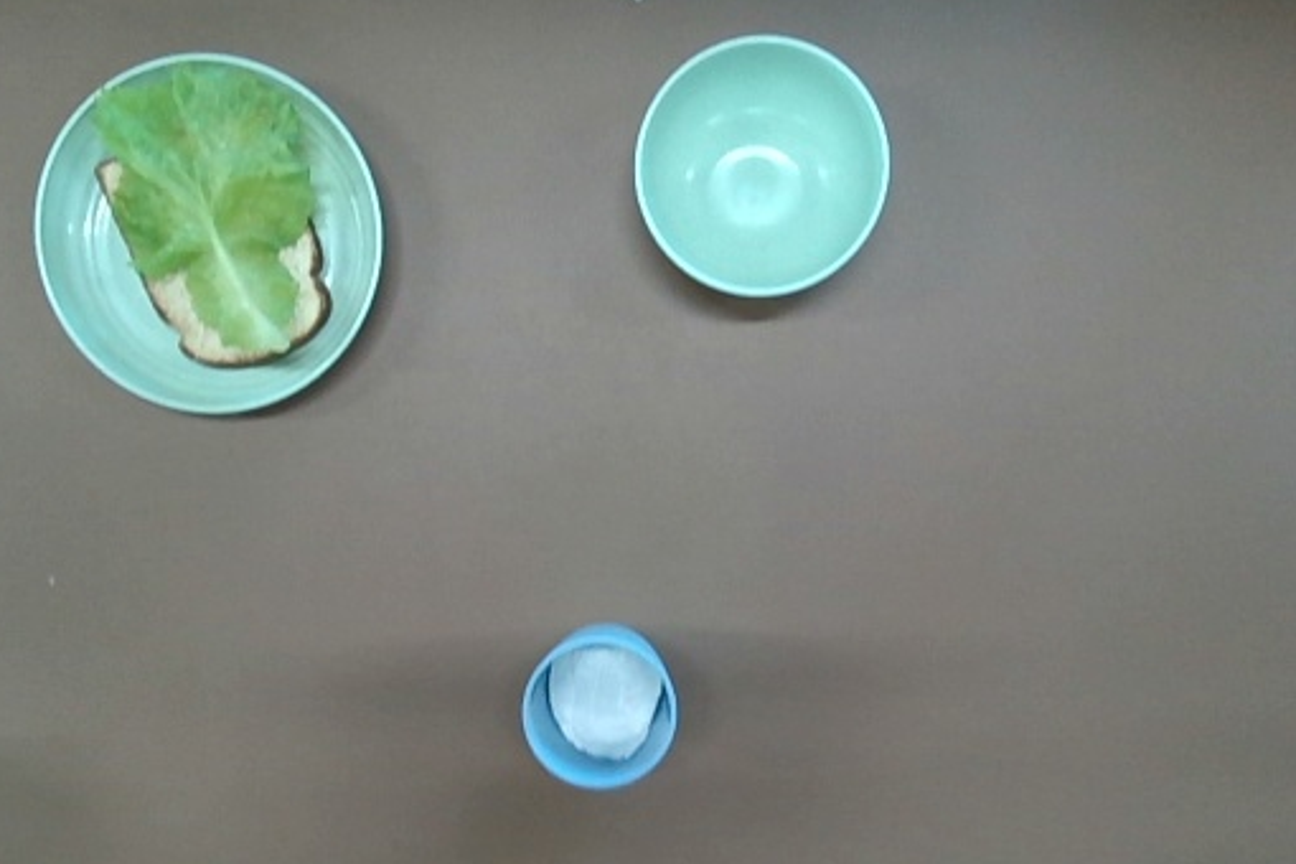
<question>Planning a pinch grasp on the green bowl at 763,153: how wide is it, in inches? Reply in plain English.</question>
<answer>In reality, the green bowl at 763,153 is 5.3 inches wide.</answer>
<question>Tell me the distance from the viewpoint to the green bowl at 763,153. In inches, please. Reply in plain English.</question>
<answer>Looking through the camera, the green bowl at 763,153 is about 21.9 inches away.</answer>
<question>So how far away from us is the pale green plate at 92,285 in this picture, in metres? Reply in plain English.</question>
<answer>The camera sees the pale green plate at 92,285 at a depth of 0.570 metres.</answer>
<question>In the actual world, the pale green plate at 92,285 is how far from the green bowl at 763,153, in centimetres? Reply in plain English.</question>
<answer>In the real scene, the pale green plate at 92,285 and the green bowl at 763,153 are separated by 39.5 centimetres, point to point.</answer>
